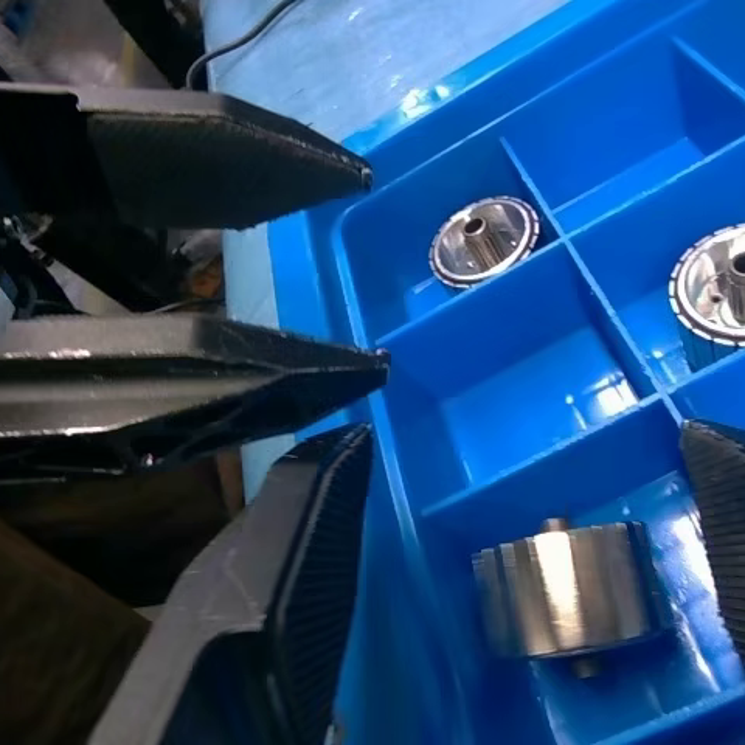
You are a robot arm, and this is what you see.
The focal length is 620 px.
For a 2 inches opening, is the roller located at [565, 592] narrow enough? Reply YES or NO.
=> YES
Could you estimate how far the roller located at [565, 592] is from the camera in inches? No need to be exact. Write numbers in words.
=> five inches
